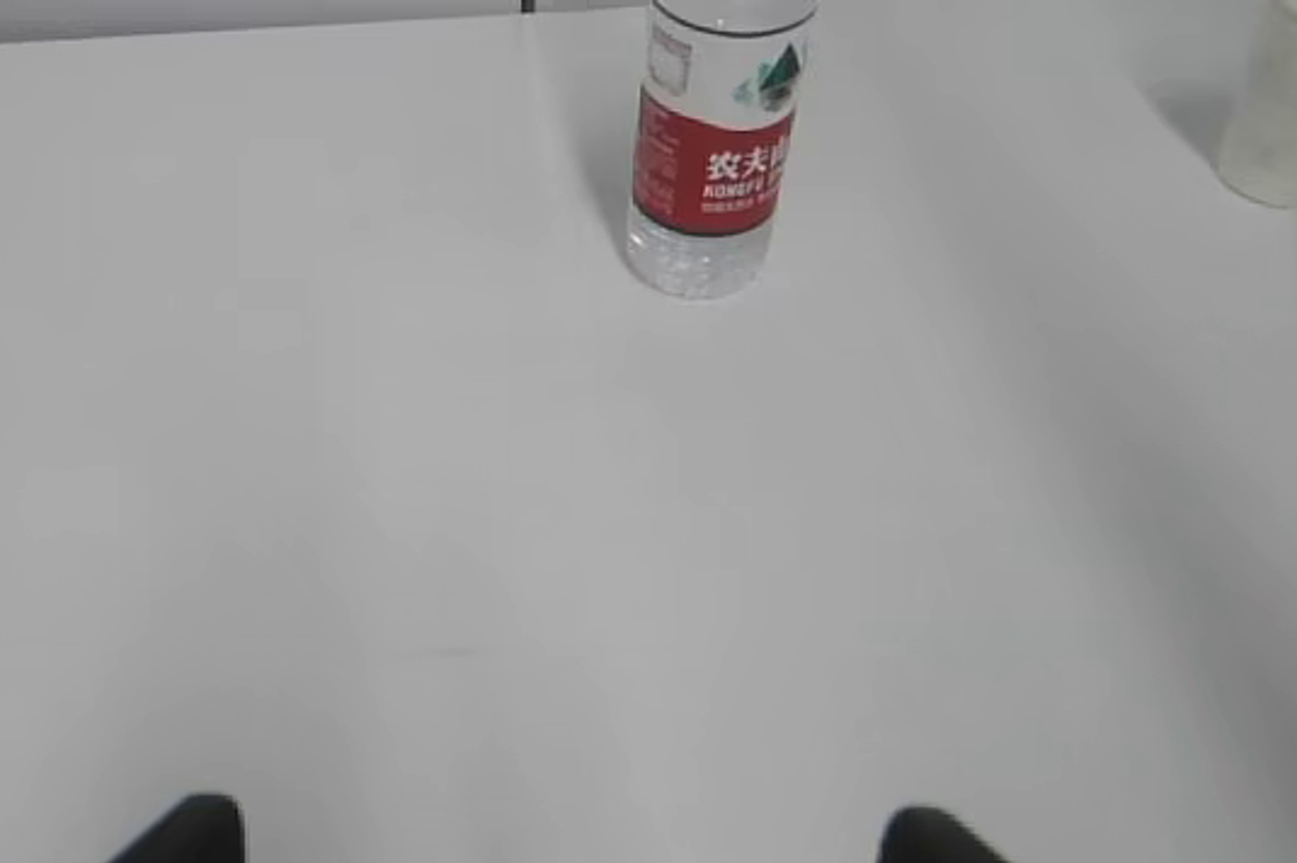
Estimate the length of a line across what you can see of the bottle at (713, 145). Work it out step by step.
Physical size ≈ 5.5 cm
Edges: (636, 138), (785, 152)
Size in pixels = √((785 − 636)² + (152 − 138)²) = 150 px
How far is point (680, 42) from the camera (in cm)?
39.5
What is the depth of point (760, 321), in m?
0.49
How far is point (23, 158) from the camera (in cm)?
55.6
